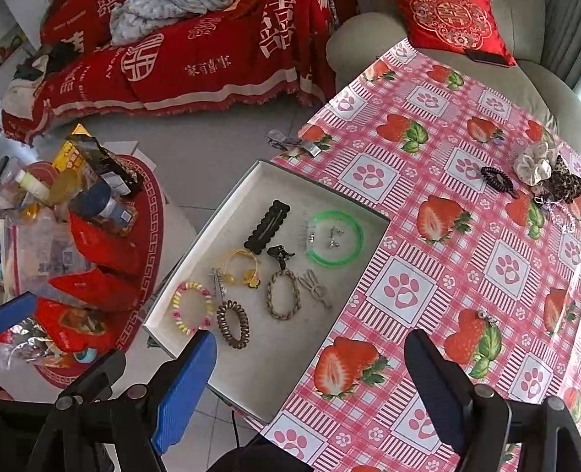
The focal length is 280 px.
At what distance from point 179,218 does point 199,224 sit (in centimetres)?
25.0

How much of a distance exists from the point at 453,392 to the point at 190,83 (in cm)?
134.2

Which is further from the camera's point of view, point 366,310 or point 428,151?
point 428,151

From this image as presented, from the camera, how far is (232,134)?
1205mm

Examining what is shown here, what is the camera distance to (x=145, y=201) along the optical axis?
0.71m

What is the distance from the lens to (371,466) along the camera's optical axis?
25.0cm

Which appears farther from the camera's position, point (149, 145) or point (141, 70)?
point (149, 145)

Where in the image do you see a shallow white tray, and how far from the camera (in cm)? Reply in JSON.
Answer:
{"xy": [301, 352], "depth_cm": 31.8}

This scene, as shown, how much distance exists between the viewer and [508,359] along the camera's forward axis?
270 millimetres

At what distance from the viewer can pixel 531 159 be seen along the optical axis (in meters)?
0.35

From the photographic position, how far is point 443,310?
31.5 centimetres

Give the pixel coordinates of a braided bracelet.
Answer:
(284, 294)

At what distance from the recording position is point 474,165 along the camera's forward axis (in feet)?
1.29

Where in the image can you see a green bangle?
(335, 237)

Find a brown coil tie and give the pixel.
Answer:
(233,323)

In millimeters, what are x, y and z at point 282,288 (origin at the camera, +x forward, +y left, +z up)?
(352, 10, -66)

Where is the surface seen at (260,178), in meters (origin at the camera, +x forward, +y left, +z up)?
(0.424, 0.047, 0.088)

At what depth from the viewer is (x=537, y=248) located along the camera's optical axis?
1.053ft

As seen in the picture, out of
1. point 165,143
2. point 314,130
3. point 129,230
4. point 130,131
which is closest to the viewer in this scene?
point 314,130

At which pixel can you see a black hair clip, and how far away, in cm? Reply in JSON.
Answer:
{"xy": [267, 230], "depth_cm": 38.2}

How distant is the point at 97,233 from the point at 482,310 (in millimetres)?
747

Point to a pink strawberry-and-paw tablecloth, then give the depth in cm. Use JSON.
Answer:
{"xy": [454, 241], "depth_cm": 34.8}

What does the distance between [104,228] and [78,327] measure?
25.3 centimetres
